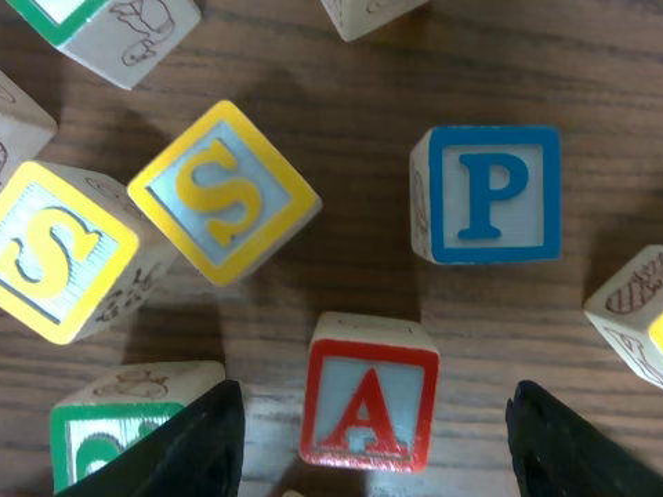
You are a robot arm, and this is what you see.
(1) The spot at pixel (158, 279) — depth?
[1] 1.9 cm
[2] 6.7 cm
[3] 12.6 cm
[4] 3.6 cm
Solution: [3] 12.6 cm
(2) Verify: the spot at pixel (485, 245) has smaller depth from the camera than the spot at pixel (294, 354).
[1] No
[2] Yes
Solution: [2] Yes
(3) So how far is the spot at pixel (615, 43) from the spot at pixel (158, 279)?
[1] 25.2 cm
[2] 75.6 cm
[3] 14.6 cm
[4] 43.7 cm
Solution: [3] 14.6 cm
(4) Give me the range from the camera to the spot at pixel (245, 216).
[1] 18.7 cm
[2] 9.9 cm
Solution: [2] 9.9 cm
